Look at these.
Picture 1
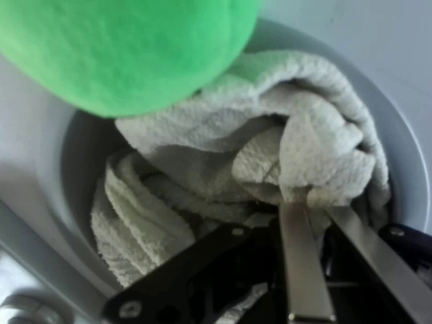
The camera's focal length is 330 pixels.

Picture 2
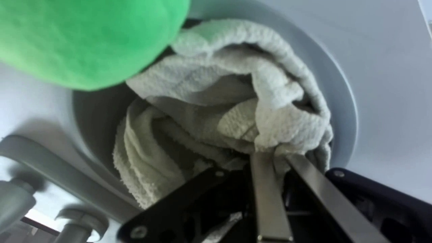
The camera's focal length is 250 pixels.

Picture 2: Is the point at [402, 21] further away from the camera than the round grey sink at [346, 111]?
No
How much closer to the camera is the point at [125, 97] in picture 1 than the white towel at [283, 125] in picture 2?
4.1 cm
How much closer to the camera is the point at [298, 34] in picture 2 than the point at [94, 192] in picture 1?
5.6 cm
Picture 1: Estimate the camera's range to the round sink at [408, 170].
11.2 cm
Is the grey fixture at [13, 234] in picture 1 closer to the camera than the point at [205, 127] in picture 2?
No
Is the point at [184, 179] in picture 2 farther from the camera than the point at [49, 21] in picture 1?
Yes
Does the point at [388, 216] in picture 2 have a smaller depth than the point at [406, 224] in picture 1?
Yes
